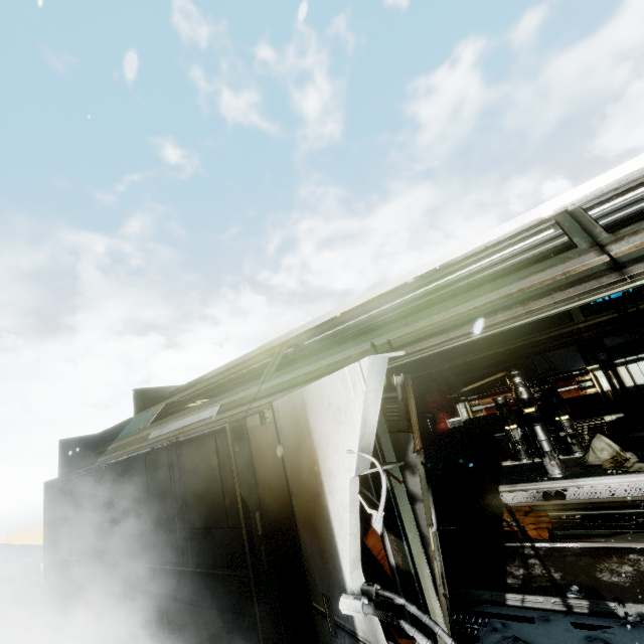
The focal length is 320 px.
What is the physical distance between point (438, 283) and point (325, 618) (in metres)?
3.31

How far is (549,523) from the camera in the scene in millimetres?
5859

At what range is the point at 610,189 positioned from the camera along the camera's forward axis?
2643 mm

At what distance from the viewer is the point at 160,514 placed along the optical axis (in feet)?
14.0

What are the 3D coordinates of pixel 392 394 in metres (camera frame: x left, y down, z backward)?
(-0.61, 0.62, -2.75)

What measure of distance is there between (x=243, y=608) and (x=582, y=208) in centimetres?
482

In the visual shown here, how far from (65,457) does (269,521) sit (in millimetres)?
7403

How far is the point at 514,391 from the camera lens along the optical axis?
7.83 meters

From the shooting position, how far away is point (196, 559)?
146 inches

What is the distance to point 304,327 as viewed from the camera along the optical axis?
714cm

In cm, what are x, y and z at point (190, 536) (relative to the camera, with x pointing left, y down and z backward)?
(156, 255, -382)

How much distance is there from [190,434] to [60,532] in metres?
5.31

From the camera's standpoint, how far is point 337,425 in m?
2.12

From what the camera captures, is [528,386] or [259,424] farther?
[528,386]

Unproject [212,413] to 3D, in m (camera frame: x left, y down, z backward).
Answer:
(1.53, 1.27, -4.50)

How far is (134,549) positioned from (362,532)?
4.23m

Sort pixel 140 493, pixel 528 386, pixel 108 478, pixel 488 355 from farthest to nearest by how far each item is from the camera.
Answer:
pixel 488 355 > pixel 528 386 > pixel 108 478 > pixel 140 493

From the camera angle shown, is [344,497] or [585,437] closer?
[344,497]

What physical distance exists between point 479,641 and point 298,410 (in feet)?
12.7

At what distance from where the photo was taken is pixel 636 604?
3.70 m

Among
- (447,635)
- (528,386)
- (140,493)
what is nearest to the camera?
(447,635)

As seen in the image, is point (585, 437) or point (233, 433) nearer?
point (233, 433)

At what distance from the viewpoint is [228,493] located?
3461 mm
